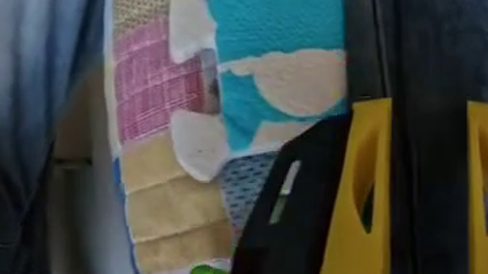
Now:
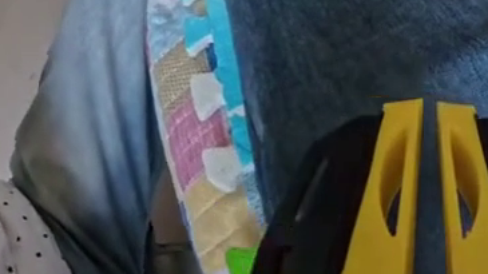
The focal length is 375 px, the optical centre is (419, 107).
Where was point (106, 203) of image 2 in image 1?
[7, 111]
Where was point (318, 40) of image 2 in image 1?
[356, 5]
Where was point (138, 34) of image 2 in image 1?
out of view
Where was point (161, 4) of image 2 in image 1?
out of view
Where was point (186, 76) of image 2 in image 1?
out of view
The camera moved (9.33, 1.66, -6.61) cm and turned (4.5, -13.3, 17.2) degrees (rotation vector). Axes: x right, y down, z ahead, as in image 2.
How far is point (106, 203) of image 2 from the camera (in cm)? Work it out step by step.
Same point in image 1: (7, 111)
Lens distortion: too large to triangulate
Depth by eye ≈ 44.4 cm
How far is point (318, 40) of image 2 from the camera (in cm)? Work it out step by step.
Same point in image 1: (356, 5)
Lens distortion: small
Without the rotation = (356, 5) rotated by (-4.5, 13.3, -17.2) degrees = (421, 47)
Parallax in x = 421 - 318 = 103 px
Pixels from centre = 421 - 419 = 2 px
Depth = (focal length * move right - pixels from centre * move ahead) / parallax = (375 * 9.33 - 2 * (-6.61)) / 103 = (3498.75 - (-13.22)) / 103 = 3511.97 / 103 = 34.1 cm
